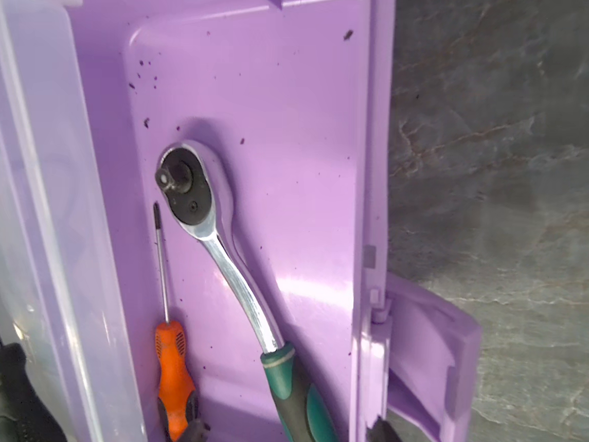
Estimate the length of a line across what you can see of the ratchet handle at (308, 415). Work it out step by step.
Actual size ≈ 2.5 cm
Endpoints: (283, 427), (326, 408)
Size in pixels = √((326 - 283)² + (427 - 408)²) = 47 px
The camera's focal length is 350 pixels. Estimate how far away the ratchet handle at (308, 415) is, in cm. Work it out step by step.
Depth = focal length · actual size / size in pixels = 350 · 2.5 / 47 = 18.6 cm
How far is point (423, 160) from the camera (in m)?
0.15
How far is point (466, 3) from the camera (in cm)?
13.4
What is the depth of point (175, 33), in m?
0.16
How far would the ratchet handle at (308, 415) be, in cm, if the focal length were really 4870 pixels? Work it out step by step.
Depth = focal length · actual size / size in pixels = 4870 · 2.5 / 47 = 259.0 cm
